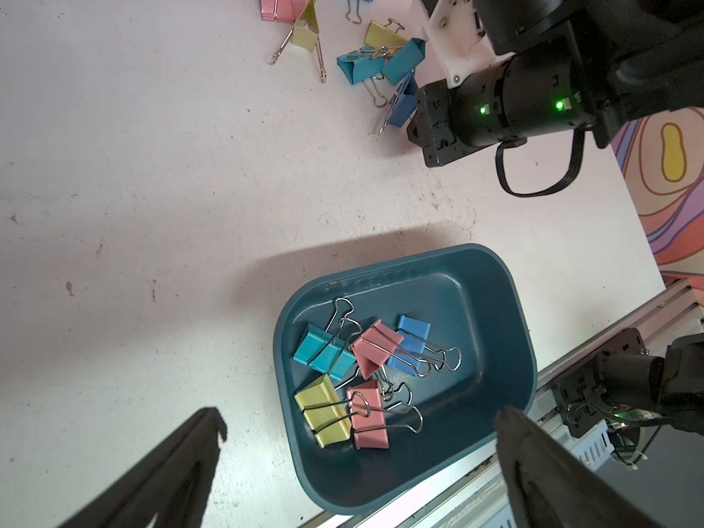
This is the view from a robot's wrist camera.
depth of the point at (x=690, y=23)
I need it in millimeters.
134 millimeters.
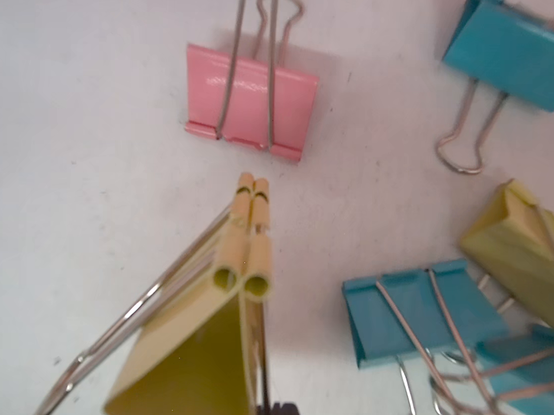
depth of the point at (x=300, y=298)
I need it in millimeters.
138 millimeters.
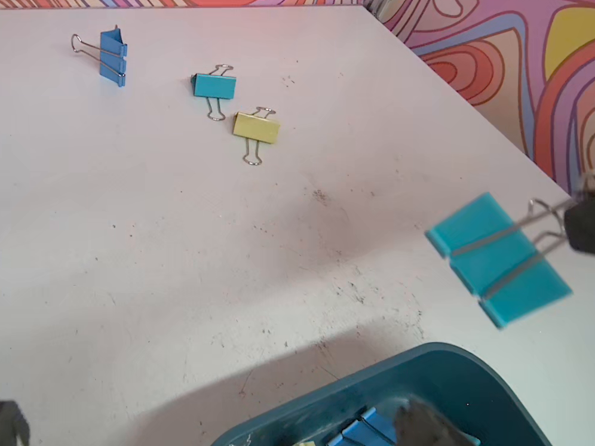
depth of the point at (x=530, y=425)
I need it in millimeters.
314 millimeters.
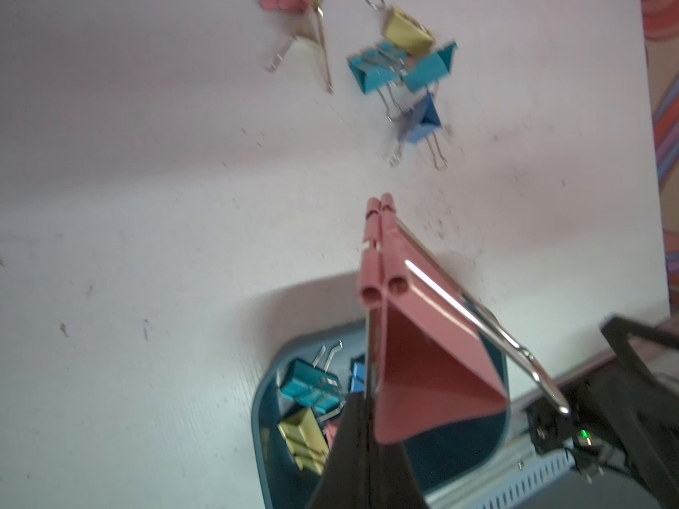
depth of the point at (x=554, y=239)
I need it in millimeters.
367 millimeters.
